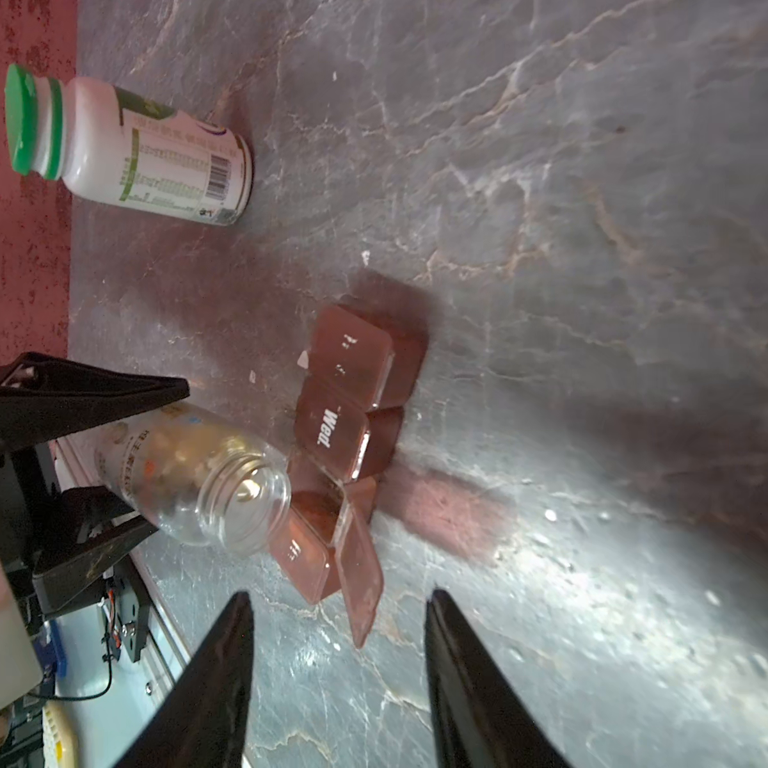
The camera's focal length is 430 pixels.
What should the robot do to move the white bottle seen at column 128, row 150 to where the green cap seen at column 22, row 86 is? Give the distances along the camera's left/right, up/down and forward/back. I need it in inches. 1.3 in left / 0.5 in up / 0.9 in back
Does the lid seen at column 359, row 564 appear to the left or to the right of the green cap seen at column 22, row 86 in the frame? Right
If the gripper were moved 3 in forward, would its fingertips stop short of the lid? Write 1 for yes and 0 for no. 0
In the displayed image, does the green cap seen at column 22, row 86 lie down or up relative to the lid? Up
